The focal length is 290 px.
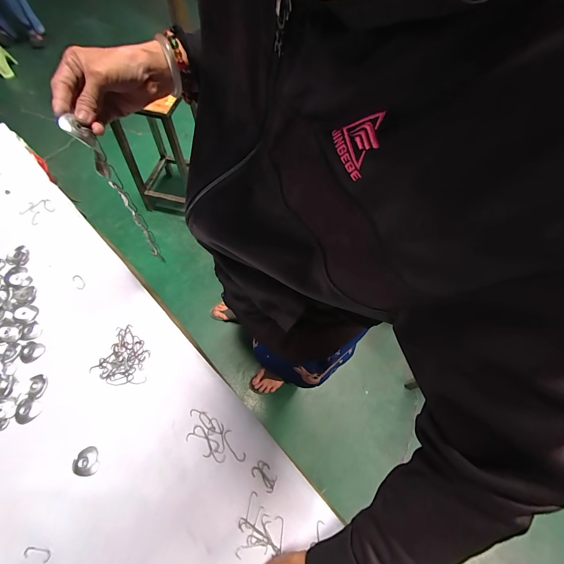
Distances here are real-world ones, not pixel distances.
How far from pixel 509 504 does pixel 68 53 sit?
22.25 inches

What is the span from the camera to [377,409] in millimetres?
1186

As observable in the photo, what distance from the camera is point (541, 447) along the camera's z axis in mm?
146

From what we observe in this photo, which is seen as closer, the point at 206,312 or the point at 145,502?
the point at 145,502

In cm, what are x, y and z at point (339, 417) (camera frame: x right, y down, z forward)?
(23.1, 54.6, 118.3)

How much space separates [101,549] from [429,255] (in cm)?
52.4

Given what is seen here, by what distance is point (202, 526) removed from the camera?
39.2cm

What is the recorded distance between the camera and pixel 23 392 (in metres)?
0.452

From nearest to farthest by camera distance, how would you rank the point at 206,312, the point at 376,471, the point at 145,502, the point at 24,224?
the point at 145,502 < the point at 24,224 < the point at 376,471 < the point at 206,312

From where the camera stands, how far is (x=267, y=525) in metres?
0.399

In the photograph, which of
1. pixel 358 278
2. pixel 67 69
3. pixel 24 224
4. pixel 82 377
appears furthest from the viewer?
pixel 24 224

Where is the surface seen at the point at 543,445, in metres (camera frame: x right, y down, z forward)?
(0.129, 0.081, 0.145)

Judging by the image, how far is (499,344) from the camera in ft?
0.471

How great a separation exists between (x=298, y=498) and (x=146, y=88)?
0.570 meters

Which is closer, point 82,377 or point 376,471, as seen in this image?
point 82,377

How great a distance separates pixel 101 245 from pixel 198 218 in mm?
407

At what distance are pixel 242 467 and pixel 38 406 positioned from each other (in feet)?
1.068

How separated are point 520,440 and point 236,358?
116.8 cm

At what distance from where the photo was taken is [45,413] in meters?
0.448

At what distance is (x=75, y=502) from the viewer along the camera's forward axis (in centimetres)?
39.9

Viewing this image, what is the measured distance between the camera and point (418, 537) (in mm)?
244

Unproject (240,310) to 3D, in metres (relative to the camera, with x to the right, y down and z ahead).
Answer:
(-0.060, 0.041, 0.425)

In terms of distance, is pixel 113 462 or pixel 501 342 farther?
pixel 113 462
